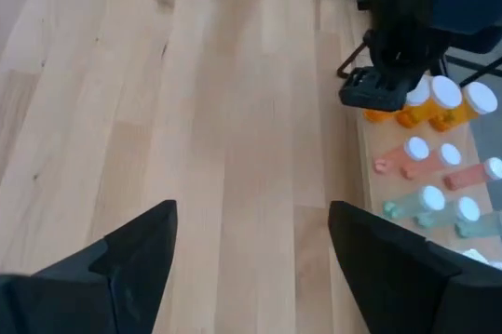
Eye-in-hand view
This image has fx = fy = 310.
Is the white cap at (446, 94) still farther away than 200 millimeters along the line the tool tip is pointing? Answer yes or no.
Yes.
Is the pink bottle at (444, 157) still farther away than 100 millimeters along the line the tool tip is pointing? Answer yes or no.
Yes.
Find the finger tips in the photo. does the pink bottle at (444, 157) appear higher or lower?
Higher.
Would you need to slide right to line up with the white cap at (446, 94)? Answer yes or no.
Yes.
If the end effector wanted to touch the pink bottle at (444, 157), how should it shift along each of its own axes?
Right: 240 millimeters, then down: 54 millimeters, then forward: 228 millimeters.
